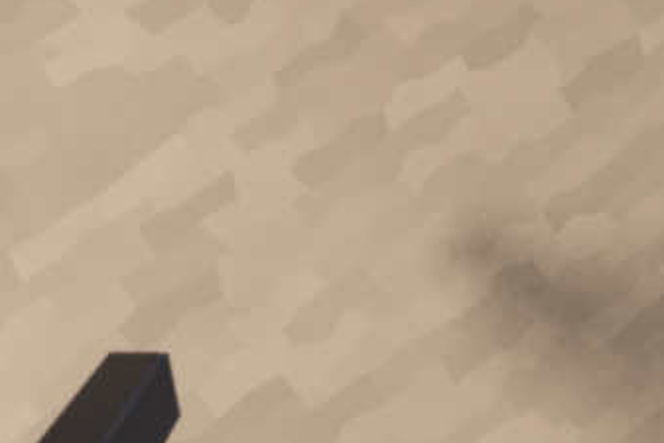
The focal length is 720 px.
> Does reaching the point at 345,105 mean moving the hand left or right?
Left
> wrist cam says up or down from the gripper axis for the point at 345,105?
Up
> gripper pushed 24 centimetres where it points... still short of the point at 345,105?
No
